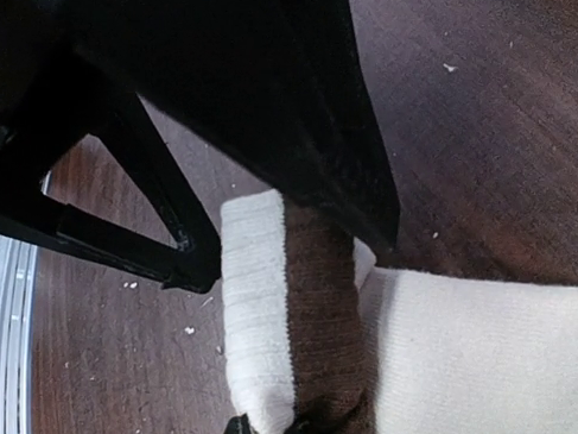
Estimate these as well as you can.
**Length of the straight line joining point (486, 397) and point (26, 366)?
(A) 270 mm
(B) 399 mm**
(A)

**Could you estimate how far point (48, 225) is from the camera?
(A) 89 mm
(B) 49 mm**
(A)

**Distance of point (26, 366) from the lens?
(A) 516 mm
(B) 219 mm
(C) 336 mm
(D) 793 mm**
(B)

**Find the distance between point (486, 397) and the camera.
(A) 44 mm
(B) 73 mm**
(B)

